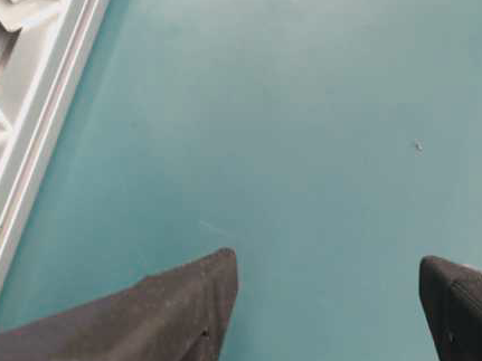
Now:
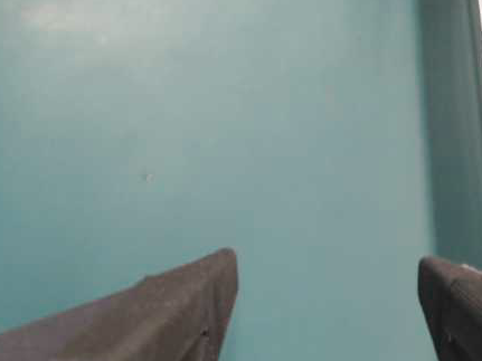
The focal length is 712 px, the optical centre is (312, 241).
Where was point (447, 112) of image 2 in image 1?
out of view
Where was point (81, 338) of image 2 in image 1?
on the gripper
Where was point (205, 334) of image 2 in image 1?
on the gripper
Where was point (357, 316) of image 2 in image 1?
out of view
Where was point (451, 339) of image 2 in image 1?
on the gripper
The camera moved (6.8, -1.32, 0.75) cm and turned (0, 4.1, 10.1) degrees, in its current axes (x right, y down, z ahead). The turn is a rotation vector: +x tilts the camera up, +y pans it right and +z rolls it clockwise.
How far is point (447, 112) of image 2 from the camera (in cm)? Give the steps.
Match in image 1: out of view, so can't triangulate
Estimated depth: about 26.2 cm
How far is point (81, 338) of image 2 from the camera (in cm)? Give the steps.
Match in image 1: it moves with the camera, so can't triangulate
Estimated depth: about 10.6 cm
